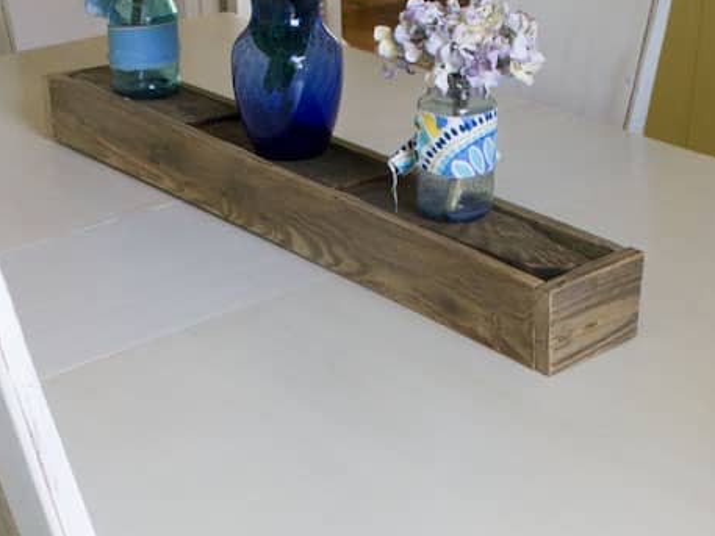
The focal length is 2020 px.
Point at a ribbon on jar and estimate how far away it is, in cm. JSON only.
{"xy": [448, 147], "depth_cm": 195.0}
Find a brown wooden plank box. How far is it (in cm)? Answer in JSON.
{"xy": [363, 228], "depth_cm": 202.2}
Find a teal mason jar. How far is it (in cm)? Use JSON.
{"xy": [141, 41], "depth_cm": 232.4}
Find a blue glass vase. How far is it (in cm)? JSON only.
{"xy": [288, 72], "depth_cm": 208.7}
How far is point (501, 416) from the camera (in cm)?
183.6
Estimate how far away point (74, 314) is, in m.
2.00
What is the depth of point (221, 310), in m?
2.01
